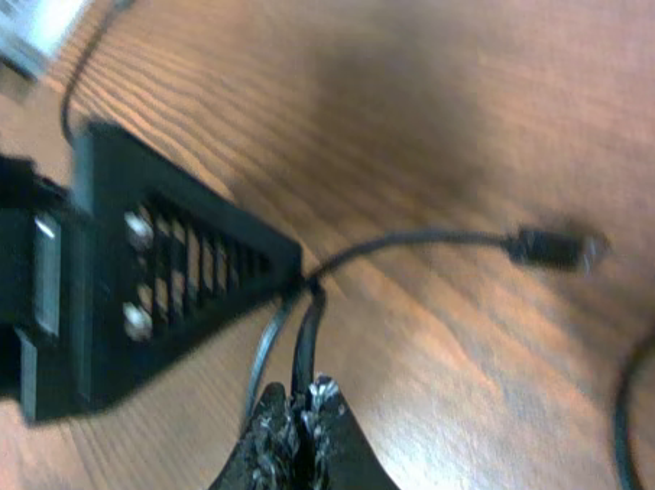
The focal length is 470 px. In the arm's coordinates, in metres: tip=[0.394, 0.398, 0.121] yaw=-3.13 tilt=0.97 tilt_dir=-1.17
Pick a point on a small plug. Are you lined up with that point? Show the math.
Small plug: pixel (548, 249)
Where the gripper would land, going straight down: (432, 453)
Error right in the picture: about 0.059 m
Error up in the picture: about 0.077 m
Picture right, in the arm's axes = (cos(yaw), sin(yaw)) = (cos(-3.13), sin(-3.13)) = (-1.000, -0.012)
Picture up, in the arm's axes = (-sin(yaw), cos(yaw)) = (0.012, -1.000)
Move = error right * picture right + error up * picture up = 0.059 * (-1.000, -0.012) + 0.077 * (0.012, -1.000) = (-0.058, -0.078) m
Target = tip + move = (0.394, 0.398) + (-0.058, -0.078) = (0.336, 0.320) m
Length of the move = sqrt((-0.058)^2 + (-0.078)^2) = 0.097 m
Lined up (within 0.02 m)? 0.097 >= 0.02, so no
